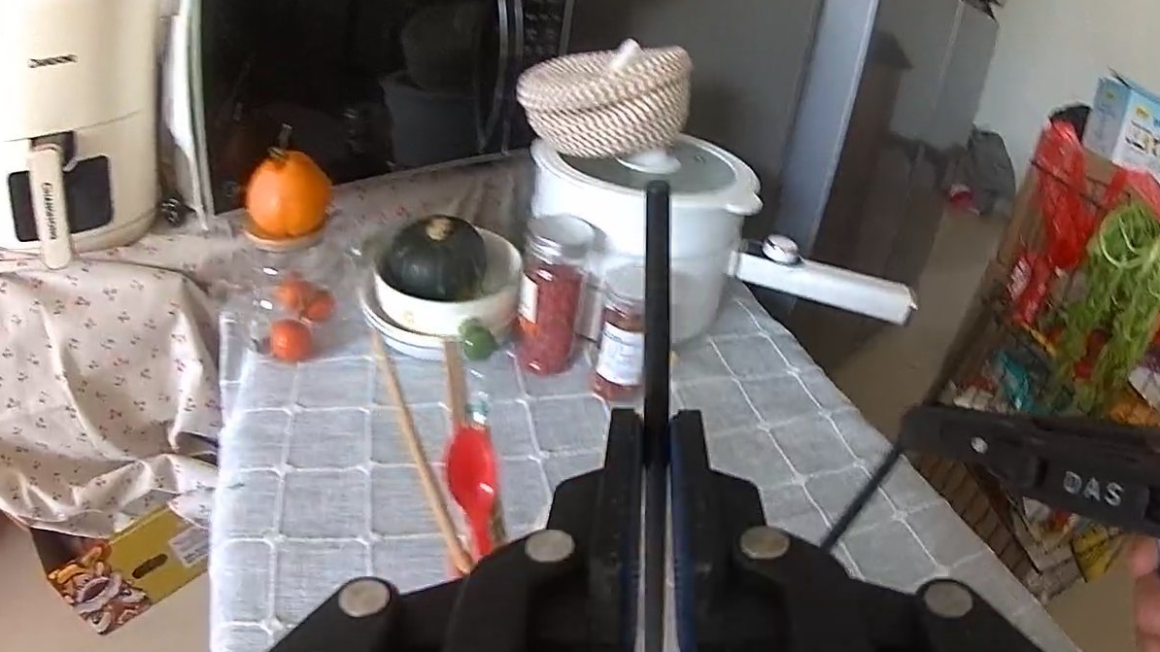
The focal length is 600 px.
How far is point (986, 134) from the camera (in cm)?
242.6
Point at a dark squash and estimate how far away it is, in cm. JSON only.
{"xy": [434, 260], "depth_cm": 53.2}
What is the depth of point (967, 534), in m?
0.449
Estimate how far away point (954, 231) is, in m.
2.156
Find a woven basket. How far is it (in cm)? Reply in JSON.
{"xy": [585, 107], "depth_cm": 52.9}
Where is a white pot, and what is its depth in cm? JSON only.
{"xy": [715, 190], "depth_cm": 57.3}
